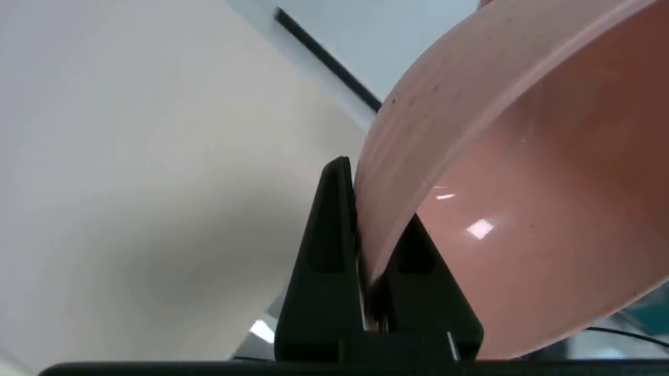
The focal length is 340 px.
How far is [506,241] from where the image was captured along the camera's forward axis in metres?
0.174

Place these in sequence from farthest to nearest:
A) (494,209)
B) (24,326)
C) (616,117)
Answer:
(24,326), (494,209), (616,117)

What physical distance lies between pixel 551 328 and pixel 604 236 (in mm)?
48

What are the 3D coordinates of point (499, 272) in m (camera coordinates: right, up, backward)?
(0.083, -0.040, -0.172)

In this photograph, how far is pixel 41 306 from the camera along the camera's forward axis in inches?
10.17

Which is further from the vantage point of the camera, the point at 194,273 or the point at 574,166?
the point at 194,273

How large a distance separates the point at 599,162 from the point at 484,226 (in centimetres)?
5.5

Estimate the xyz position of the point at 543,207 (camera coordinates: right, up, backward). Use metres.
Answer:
(0.103, -0.007, -0.169)

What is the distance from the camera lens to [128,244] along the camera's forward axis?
1.022 feet

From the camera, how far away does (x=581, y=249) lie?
0.530ft

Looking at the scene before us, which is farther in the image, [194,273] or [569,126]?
[194,273]

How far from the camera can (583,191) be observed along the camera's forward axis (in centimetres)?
15.7

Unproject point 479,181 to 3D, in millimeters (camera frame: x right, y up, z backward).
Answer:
(72, 6, -170)

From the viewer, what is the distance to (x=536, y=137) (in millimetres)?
160

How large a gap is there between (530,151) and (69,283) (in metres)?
0.338

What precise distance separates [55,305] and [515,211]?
32.6 cm

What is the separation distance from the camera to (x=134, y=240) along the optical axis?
0.315m

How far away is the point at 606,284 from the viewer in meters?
0.155

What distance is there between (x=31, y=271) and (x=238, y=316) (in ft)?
0.550

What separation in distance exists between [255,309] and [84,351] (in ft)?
0.455

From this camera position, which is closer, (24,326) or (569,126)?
(569,126)

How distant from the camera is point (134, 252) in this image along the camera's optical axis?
0.311m

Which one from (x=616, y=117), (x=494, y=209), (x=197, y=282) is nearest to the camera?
(x=616, y=117)
